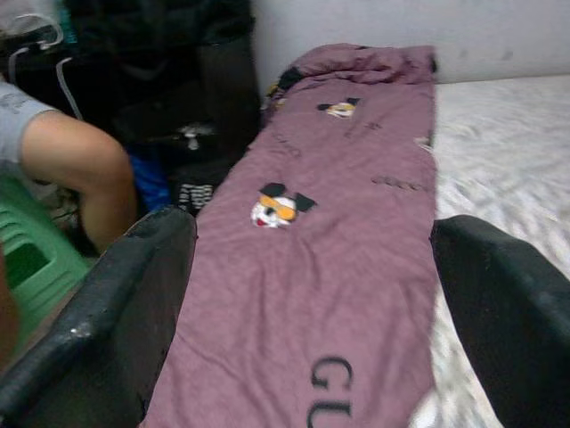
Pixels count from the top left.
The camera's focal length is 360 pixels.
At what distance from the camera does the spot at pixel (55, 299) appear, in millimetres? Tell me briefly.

Depth: 886 millimeters.

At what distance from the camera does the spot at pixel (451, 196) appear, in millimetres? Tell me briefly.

Depth: 641 millimeters.

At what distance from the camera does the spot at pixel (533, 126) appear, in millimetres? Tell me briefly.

Depth: 816 millimeters.

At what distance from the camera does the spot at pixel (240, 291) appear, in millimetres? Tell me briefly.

Depth: 500 millimeters.

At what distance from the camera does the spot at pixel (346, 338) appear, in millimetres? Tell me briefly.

Depth: 401 millimeters.

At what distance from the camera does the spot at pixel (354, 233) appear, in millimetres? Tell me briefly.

Depth: 559 millimeters.

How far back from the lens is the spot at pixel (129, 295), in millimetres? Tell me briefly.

Roughly 61 millimeters from the viewpoint.

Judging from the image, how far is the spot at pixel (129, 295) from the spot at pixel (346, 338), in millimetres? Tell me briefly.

Approximately 374 millimeters.

